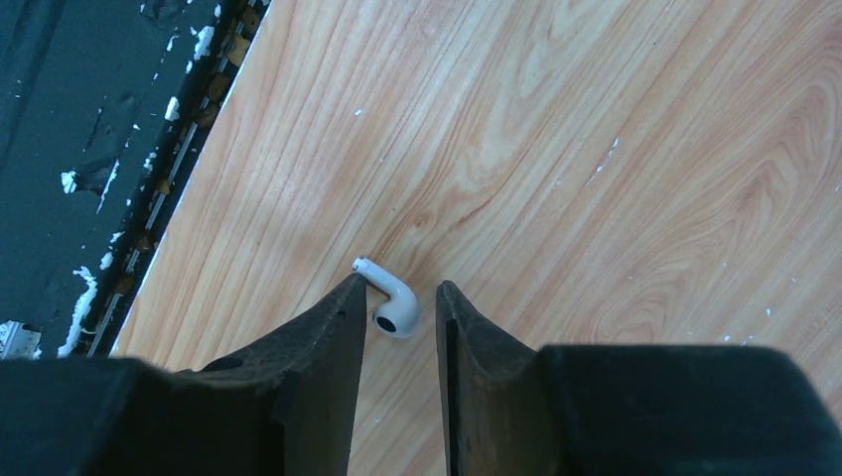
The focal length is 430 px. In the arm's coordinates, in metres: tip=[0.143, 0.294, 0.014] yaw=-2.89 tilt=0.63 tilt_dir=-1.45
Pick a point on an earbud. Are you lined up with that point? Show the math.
Earbud: at (395, 312)
Spot straight below the gripper: (399, 286)
Offset right in the image ≈ -0.002 m
Offset up in the image ≈ -0.009 m
Image right, in the arm's axes = (cos(yaw), sin(yaw)) = (cos(-2.89), sin(-2.89)) = (-0.969, -0.249)
Image up, in the arm's axes = (-sin(yaw), cos(yaw)) = (0.249, -0.969)
Move = offset right × image right + offset up × image up = -0.002 × (-0.969, -0.249) + (-0.009) × (0.249, -0.969) = (0.000, 0.009) m
Target = tip + move = (0.143, 0.294) + (0.000, 0.009) = (0.143, 0.303) m
Distance to move = √(0.000² + 0.009²) = 0.009 m
Lined up (within 0.02 m)? 0.009 < 0.02, so yes
